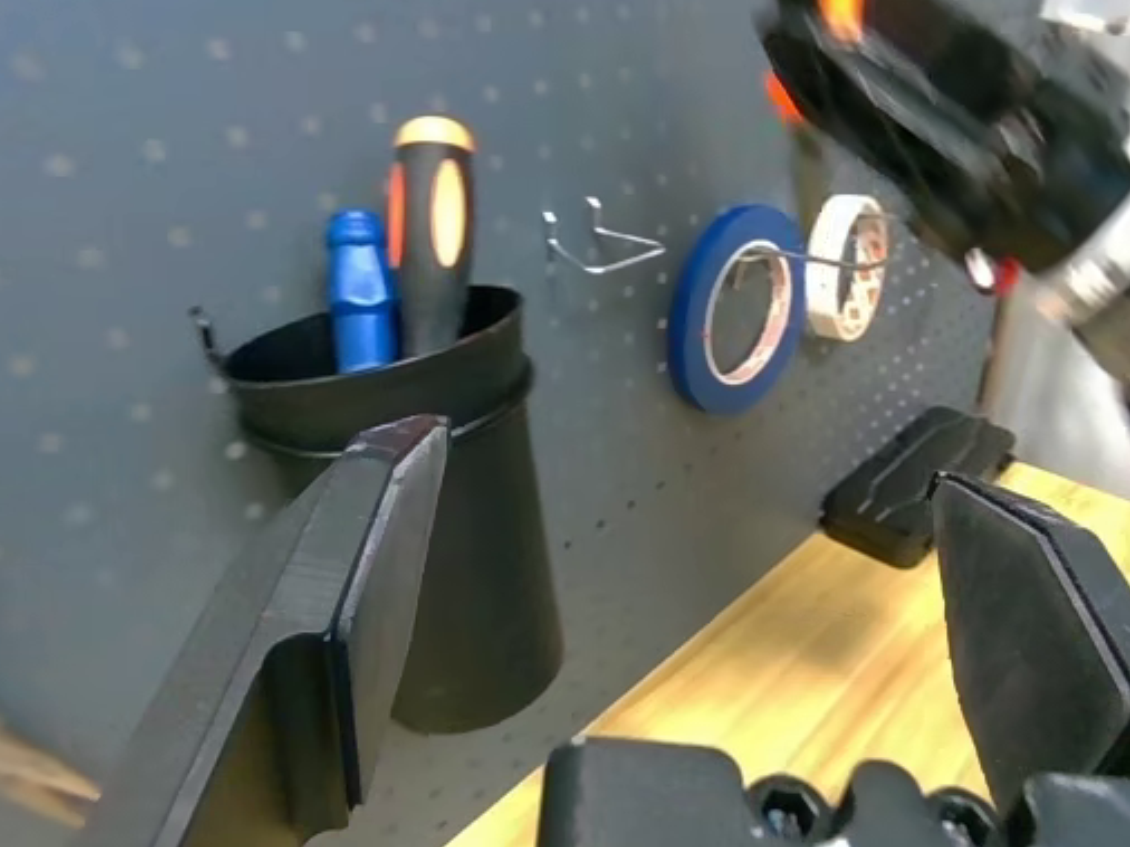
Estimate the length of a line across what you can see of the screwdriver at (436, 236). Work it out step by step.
Actual span ≈ 2.6 cm
Edges: (389, 236), (472, 237)
Apparent span = √((472 − 389)² + (237 − 236)²) = 83 px
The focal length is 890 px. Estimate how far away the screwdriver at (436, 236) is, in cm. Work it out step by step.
Depth = focal length × actual span ÷ apparent span = 890 × 2.6 ÷ 83 = 27.9 cm
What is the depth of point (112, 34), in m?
0.23
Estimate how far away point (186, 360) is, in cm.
25.8
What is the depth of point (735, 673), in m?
0.54
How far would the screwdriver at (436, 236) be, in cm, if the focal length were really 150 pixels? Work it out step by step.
Depth = focal length × actual span ÷ apparent span = 150 × 2.6 ÷ 83 = 4.7 cm
